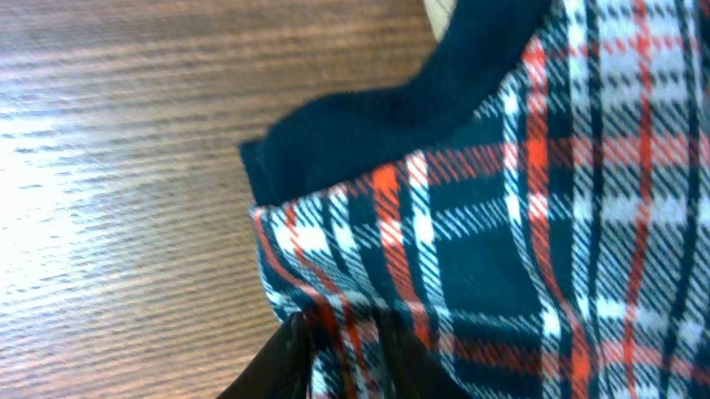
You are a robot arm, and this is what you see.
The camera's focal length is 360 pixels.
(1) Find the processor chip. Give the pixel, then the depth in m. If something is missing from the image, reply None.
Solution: None
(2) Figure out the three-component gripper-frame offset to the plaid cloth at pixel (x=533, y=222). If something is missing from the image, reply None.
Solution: Right by 0.039 meters, up by 0.035 meters, back by 0.004 meters
